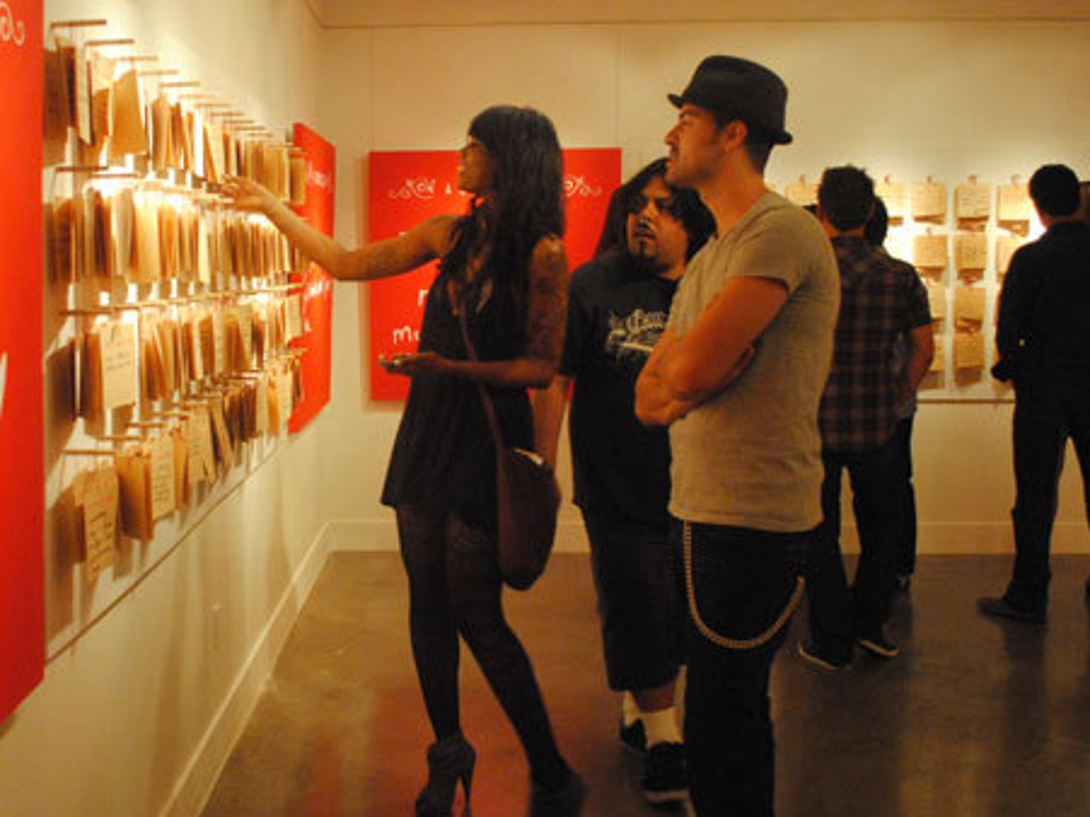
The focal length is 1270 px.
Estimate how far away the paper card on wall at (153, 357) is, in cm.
249.4
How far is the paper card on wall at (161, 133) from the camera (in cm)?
249.4
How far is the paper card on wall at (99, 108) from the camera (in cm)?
215.6
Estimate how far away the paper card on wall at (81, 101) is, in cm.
204.5
